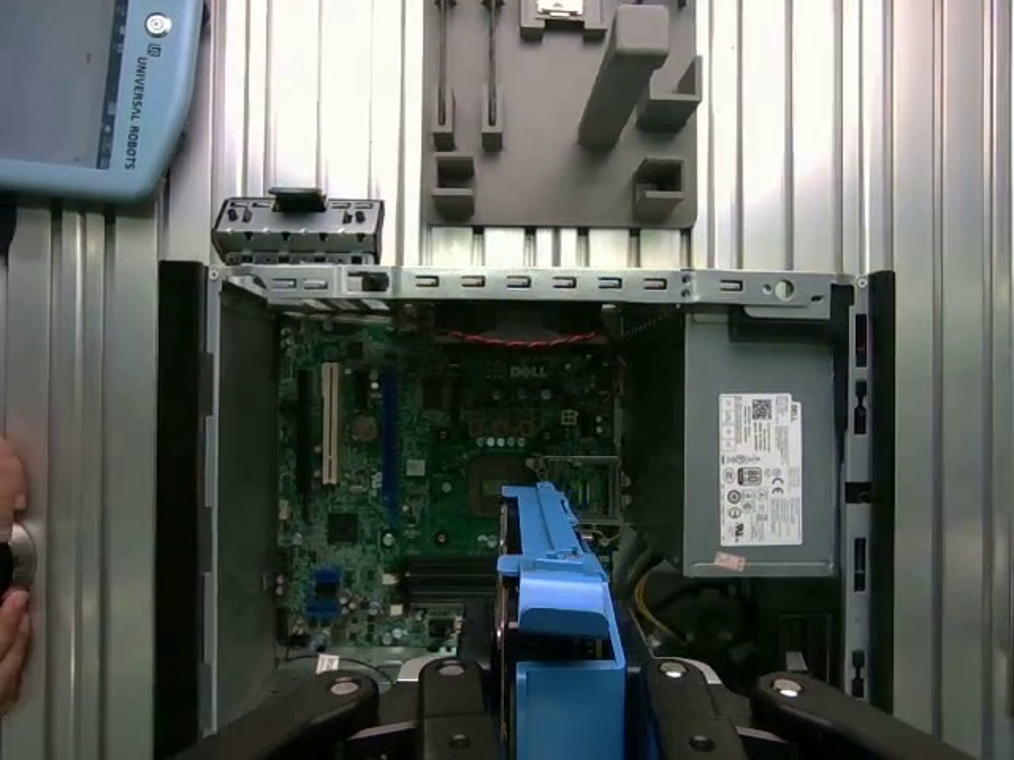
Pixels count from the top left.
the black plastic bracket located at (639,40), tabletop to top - 14 centimetres
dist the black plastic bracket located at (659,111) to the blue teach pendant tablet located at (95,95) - 40 centimetres
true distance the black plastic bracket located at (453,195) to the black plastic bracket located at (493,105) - 8 centimetres
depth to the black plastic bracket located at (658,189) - 46 centimetres
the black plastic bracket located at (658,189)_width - 4 centimetres
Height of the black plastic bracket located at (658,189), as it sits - 4 centimetres
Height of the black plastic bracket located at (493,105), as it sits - 3 centimetres
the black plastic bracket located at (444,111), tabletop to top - 3 centimetres
